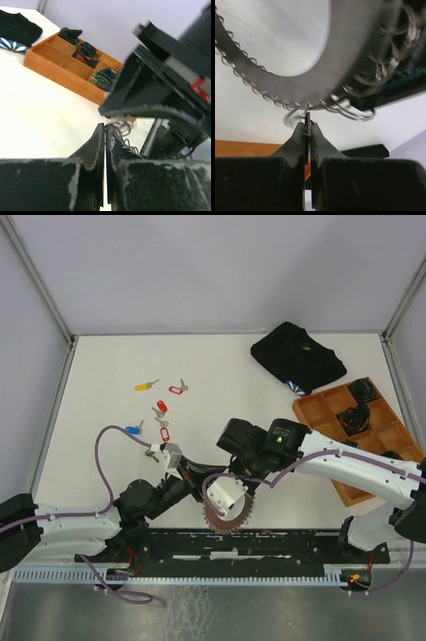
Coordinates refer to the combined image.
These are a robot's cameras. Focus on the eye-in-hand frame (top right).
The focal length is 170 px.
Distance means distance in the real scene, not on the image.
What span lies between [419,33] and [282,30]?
213 mm

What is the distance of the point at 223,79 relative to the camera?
0.263 m

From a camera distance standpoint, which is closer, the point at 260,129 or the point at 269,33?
the point at 269,33

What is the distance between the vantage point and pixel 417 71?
0.245ft

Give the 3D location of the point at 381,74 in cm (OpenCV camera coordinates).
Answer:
(3.0, -1.5, 8.5)

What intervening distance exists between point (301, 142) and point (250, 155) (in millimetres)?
309

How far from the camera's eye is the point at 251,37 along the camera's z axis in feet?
0.771

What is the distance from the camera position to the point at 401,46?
7.4 centimetres

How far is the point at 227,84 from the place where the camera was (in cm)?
27.0

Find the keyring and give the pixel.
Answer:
(359, 66)

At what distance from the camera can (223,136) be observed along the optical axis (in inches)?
13.58

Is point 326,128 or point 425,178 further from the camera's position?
point 326,128

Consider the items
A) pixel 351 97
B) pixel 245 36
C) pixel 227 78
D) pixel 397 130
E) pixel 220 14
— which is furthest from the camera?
pixel 397 130

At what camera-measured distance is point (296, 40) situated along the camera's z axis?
10.17 inches

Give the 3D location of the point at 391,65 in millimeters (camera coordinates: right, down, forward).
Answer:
(32, -18, 80)

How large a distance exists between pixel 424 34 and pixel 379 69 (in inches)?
0.89

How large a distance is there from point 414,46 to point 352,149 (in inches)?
20.41

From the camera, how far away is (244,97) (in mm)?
299
